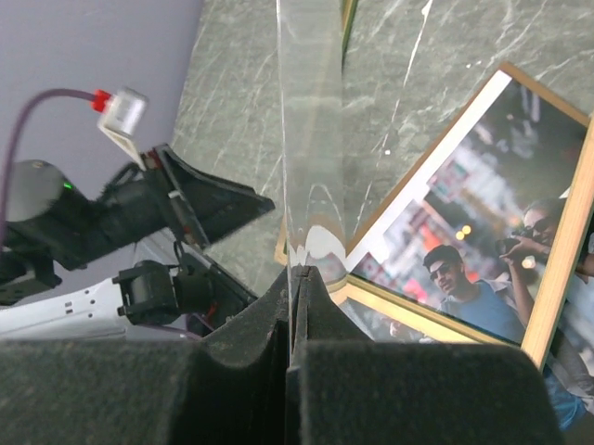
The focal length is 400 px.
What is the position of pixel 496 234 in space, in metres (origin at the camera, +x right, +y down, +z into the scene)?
(0.186, 0.011, 0.366)

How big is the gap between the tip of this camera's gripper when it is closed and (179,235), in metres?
0.27

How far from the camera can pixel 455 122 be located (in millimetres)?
401

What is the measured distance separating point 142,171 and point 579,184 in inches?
14.67

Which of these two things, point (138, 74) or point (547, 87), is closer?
point (547, 87)

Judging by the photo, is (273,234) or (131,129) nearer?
(131,129)

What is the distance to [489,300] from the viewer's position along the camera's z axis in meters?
0.37

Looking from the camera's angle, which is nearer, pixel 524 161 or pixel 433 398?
pixel 433 398

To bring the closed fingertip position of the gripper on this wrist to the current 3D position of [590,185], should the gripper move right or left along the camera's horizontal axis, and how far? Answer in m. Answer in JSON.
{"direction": "right", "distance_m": 0.225}

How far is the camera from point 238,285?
2.106 feet

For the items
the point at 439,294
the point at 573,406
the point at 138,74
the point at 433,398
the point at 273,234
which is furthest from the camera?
the point at 138,74

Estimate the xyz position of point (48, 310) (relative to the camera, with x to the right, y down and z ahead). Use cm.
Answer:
(-32.6, 11.5, 54.3)

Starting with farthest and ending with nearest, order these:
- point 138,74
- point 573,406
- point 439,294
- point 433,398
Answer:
1. point 138,74
2. point 439,294
3. point 573,406
4. point 433,398

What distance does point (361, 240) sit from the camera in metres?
0.47

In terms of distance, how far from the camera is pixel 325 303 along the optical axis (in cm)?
10.0

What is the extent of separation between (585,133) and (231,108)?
52.2 centimetres

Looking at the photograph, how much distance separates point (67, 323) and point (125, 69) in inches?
18.41

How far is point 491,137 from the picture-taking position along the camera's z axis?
37.4cm

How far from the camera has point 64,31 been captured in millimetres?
678

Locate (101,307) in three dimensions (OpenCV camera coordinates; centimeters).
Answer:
(-26.5, 11.5, 55.8)

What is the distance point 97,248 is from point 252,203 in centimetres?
15.2

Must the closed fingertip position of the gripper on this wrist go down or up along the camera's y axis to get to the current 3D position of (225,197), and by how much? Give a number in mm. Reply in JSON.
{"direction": "up", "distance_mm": 42}

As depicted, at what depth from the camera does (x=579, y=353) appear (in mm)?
314

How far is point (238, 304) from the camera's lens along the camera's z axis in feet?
2.05

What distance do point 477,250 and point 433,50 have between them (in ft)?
0.72

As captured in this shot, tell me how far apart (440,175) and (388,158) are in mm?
72

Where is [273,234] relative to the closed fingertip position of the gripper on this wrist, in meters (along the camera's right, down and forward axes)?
(-0.036, -0.001, 0.444)
